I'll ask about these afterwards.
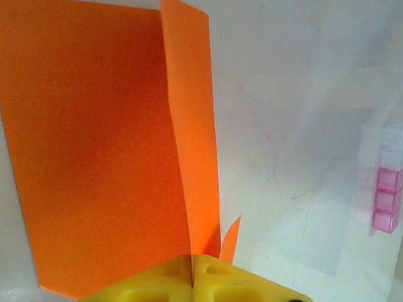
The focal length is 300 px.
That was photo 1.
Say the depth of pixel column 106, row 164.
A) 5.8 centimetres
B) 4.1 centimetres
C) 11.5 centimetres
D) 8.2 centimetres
C
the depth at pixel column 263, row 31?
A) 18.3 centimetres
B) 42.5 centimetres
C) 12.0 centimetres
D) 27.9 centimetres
A
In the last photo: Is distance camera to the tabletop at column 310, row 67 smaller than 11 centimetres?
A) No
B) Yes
A
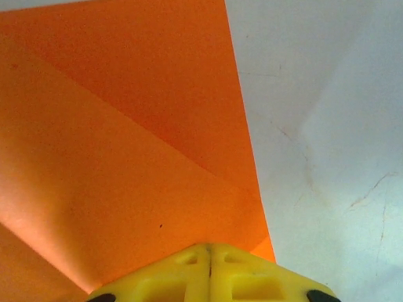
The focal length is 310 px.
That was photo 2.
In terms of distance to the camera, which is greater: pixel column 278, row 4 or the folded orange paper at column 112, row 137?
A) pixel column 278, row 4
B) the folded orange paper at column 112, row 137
A
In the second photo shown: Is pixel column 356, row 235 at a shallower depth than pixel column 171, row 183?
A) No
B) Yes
A
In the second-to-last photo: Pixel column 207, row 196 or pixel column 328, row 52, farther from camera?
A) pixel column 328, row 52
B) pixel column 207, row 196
A
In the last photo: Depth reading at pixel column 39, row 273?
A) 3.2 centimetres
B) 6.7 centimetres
B
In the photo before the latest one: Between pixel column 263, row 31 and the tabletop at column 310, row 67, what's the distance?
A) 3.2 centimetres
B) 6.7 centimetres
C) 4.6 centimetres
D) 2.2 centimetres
B
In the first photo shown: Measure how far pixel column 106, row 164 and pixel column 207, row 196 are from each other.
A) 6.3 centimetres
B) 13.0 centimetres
A
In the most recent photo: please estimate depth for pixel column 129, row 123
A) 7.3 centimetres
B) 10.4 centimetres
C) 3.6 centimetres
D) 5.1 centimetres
A
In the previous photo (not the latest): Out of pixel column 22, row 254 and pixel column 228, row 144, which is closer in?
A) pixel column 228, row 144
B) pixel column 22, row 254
B
